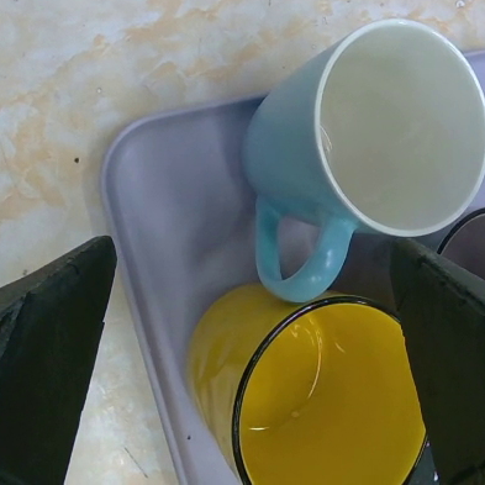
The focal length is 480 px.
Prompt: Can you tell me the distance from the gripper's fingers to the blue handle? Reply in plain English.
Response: The blue handle is located 3.6 cm from the end effector's fingertips.

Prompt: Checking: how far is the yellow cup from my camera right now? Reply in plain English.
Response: From the lens, the yellow cup is about 25.4 cm away.

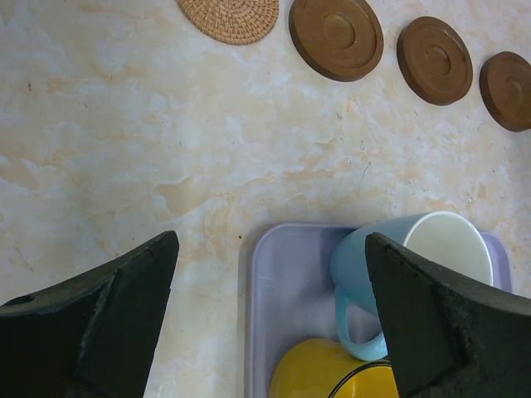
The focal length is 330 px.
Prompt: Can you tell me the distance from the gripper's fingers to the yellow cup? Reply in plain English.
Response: The yellow cup is located 11.8 cm from the end effector's fingertips.

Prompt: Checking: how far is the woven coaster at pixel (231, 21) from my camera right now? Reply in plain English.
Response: From the lens, the woven coaster at pixel (231, 21) is about 29.7 cm away.

